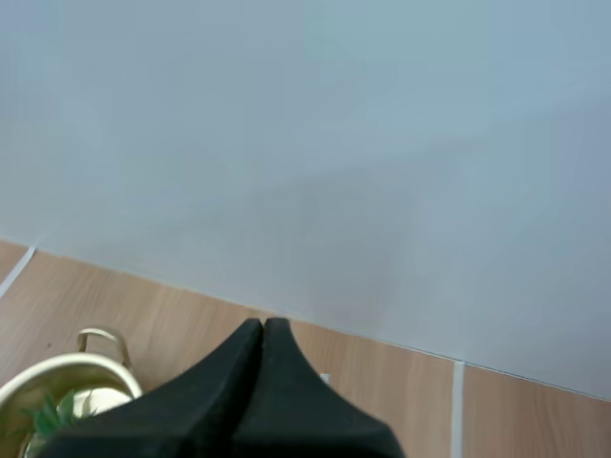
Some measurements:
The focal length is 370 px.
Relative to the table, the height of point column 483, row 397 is 0.0 cm.
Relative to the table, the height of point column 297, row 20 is 39.2 cm.
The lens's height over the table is 47.9 cm.
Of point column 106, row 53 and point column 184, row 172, point column 106, row 53 is higher.
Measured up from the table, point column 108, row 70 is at 34.4 cm.
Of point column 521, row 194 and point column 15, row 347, point column 521, row 194 is higher.
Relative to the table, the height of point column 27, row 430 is 6.1 cm.
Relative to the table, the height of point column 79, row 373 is 7.3 cm.
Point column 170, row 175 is 25.2 cm above the table.
